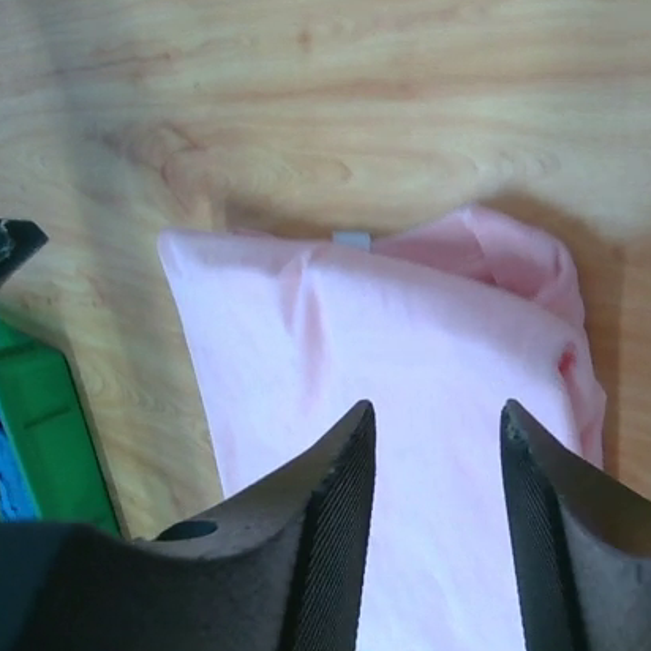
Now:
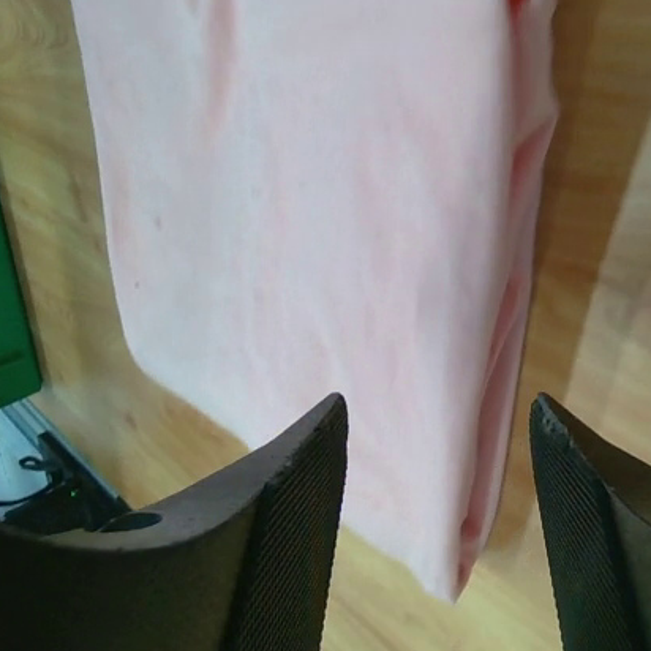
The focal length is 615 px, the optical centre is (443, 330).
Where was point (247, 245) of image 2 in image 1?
hidden
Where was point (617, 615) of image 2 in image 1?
on the gripper
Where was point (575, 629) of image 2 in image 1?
on the gripper
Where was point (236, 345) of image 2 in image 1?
out of view
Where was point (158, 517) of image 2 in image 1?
on the gripper
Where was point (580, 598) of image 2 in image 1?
on the gripper
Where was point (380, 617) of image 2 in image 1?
out of view
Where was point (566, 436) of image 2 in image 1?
on the gripper
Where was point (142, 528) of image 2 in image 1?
on the gripper
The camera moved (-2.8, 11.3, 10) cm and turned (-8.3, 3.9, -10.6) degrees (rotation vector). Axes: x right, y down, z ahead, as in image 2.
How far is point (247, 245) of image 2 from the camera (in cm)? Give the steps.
Match in image 1: hidden, so can't triangulate
Depth ≈ 23.9 cm
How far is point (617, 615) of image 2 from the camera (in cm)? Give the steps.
Match in image 1: it moves with the camera, so can't triangulate
Depth ≈ 7.7 cm
